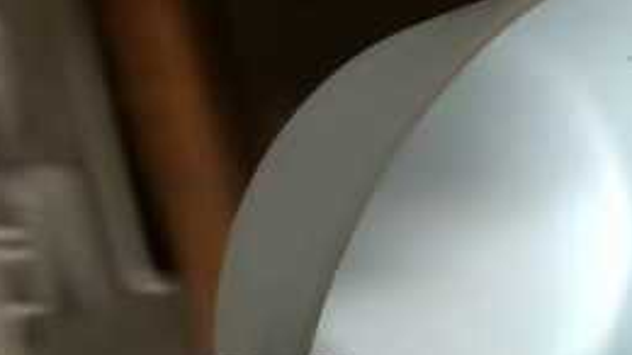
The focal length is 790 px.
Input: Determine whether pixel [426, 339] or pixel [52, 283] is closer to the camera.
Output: That would be pixel [426, 339].
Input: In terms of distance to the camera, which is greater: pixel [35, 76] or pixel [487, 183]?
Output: Pixel [35, 76] is more distant.
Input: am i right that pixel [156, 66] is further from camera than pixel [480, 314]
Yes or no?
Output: yes
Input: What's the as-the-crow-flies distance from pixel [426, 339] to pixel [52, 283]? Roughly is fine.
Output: About 3 inches apart.
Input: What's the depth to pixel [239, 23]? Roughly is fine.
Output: I'd estimate 9 inches.
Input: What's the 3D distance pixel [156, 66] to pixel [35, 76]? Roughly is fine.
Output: About 2 inches.
